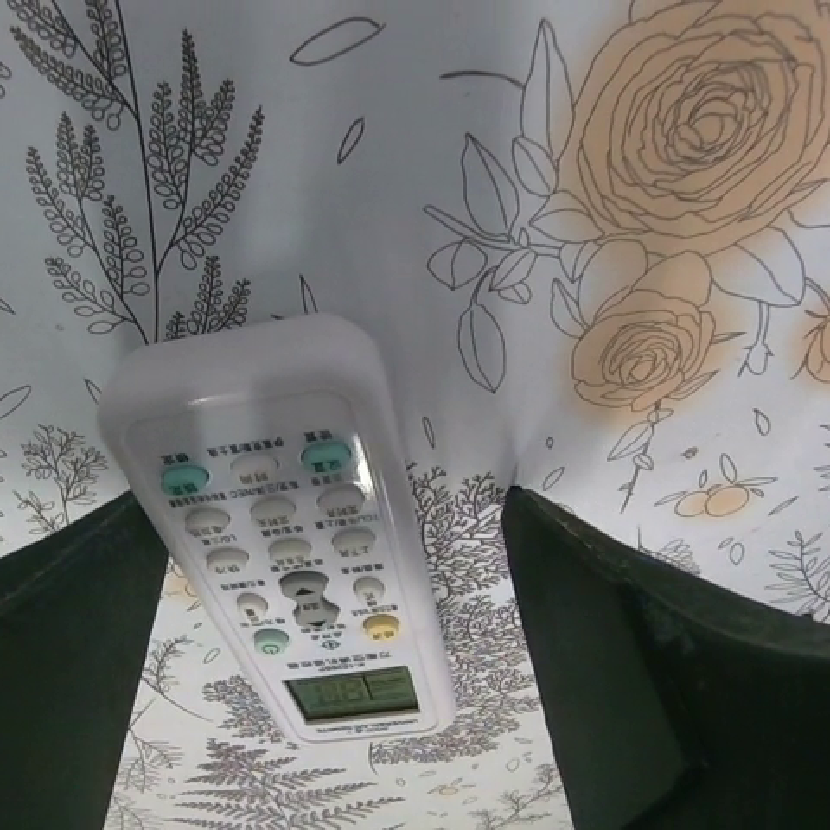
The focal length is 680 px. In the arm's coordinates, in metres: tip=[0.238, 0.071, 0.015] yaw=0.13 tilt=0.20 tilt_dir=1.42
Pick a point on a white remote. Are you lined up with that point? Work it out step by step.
White remote: pixel (249, 436)
Spot straight below the gripper: (336, 503)
Offset right in the picture: about -0.014 m
Offset up in the picture: about 0.036 m
Picture right, in the arm's axes = (cos(yaw), sin(yaw)) = (cos(0.13), sin(0.13)) = (0.992, 0.130)
Picture up, in the arm's axes = (-sin(yaw), cos(yaw)) = (-0.130, 0.992)
Move = offset right * picture right + offset up * picture up = -0.014 * (0.992, 0.130) + 0.036 * (-0.130, 0.992) = (-0.019, 0.034) m
Goal = tip + move = (0.238, 0.071) + (-0.019, 0.034) = (0.219, 0.105) m
Distance to move = sqrt((-0.019)^2 + 0.034^2) = 0.039 m
Lined up (within 0.02 m)? 0.039 >= 0.02, so no
